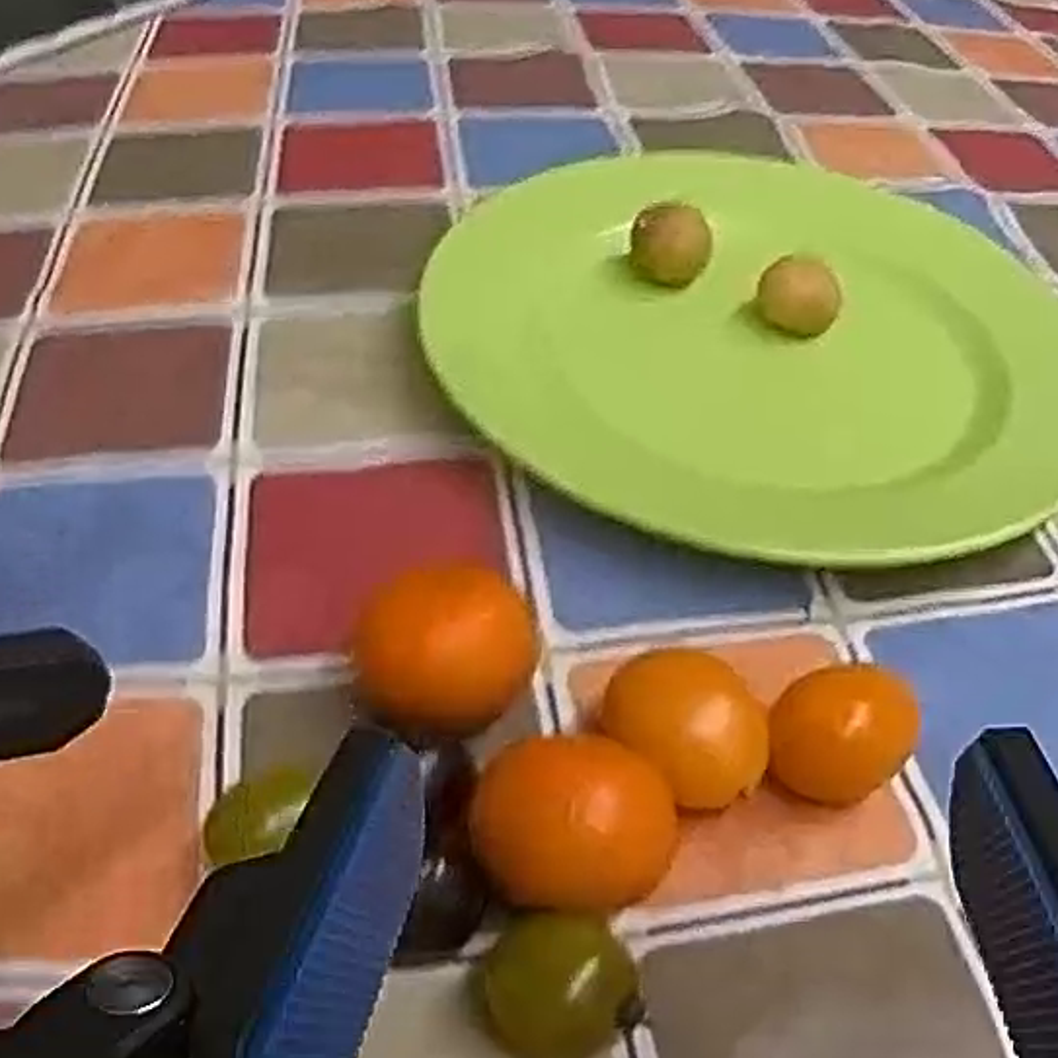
### If the orange at 575,823 is the reference, is the green plate at 944,417 closer to the camera or farther away?
farther

### Judging by the image, which way, down or up, should the green plate at 944,417 go to reach the orange at 575,823?
down

### Is the orange at 575,823 on the right-hand or left-hand side of the green plate at 944,417 in this picture?
left

### Does the orange at 575,823 have a width larger than 20 mm? Yes or no?
yes

